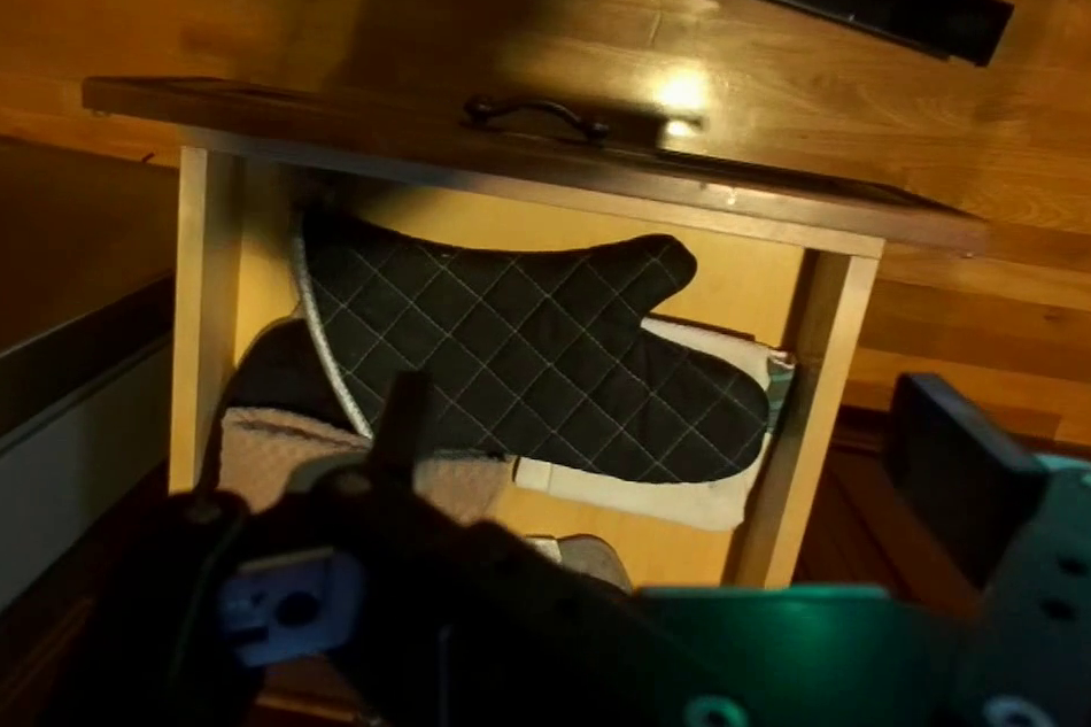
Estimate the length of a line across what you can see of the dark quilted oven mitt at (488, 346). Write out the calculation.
Actual span: about 28.6 cm
Opposite edges: (313, 335), (725, 363)
Span in the image = sqrt((725 - 313)^2 + (363 - 335)^2) = 413 px
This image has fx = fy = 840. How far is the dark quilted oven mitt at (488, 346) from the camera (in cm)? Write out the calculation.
Depth = focal length * actual span / span in the image = 840 * 28.6 / 413 = 58.2 cm
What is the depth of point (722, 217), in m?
0.485
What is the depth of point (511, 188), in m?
0.483
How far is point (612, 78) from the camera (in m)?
1.096
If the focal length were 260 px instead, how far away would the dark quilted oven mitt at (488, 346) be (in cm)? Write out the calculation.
Depth = focal length * actual span / span in the image = 260 * 28.6 / 413 = 18.0 cm
